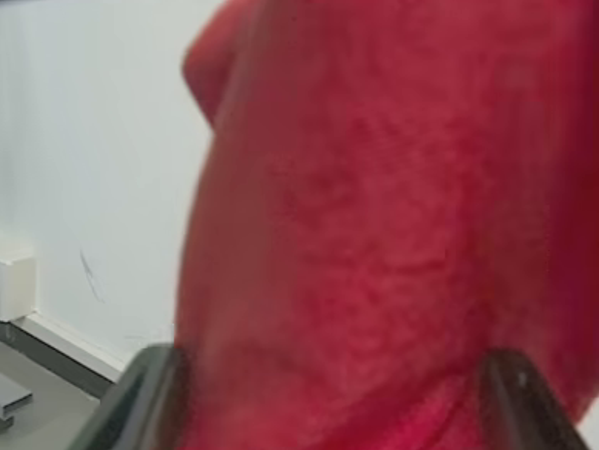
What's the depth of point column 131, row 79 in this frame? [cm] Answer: approximately 82.9 cm
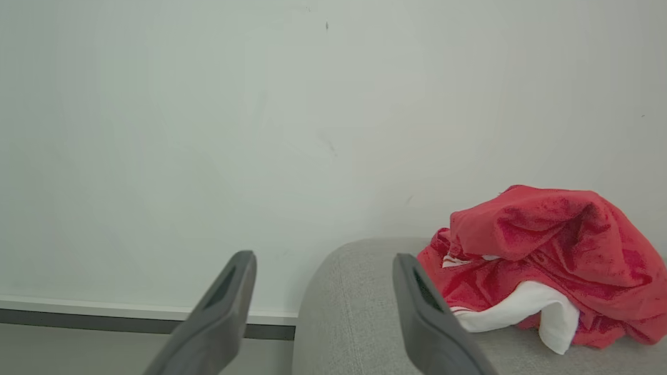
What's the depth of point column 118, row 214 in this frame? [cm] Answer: approximately 58.4 cm
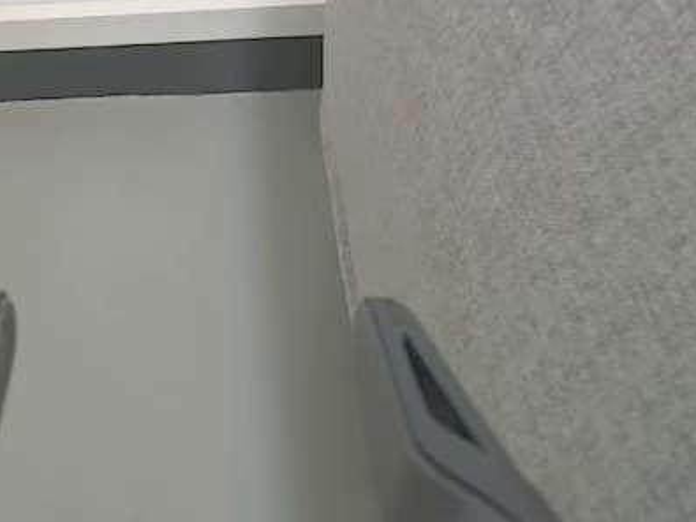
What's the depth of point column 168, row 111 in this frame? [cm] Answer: approximately 54.0 cm
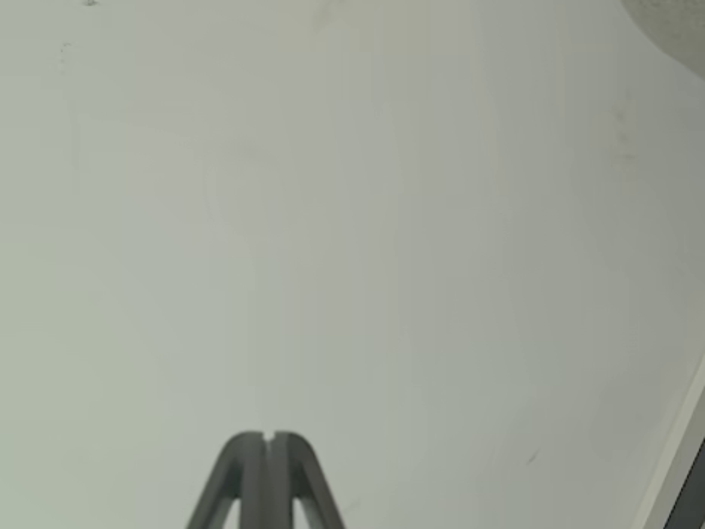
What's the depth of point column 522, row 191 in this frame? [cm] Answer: approximately 57.6 cm
